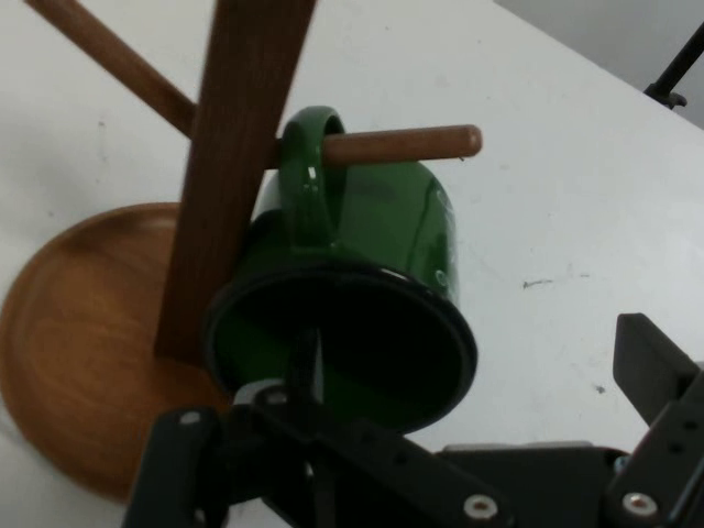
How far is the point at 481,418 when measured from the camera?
33.0 centimetres

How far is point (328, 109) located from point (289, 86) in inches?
1.52

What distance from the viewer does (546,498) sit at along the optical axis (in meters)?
0.104

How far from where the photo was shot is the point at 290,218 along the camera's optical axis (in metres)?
0.195

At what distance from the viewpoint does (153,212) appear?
0.323 meters

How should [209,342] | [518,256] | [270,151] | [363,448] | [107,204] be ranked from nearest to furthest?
[363,448] < [270,151] < [209,342] < [107,204] < [518,256]

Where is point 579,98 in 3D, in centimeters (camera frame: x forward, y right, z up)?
(52.9, 17.9, 13.0)

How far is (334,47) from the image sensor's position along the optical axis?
472 millimetres

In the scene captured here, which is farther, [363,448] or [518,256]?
[518,256]

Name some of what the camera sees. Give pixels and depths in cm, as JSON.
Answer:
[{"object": "peg", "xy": [402, 144], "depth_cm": 18.6}]

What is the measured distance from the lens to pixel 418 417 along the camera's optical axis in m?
0.234

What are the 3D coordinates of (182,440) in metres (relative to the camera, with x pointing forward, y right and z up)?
(0.122, -0.031, -0.032)

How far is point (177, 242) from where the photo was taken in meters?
0.220

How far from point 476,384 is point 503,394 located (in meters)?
0.015

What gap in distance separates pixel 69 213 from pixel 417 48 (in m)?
0.290

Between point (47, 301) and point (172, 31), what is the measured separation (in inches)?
8.65

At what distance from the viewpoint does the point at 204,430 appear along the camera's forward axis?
124 millimetres

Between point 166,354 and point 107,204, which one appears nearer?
point 166,354
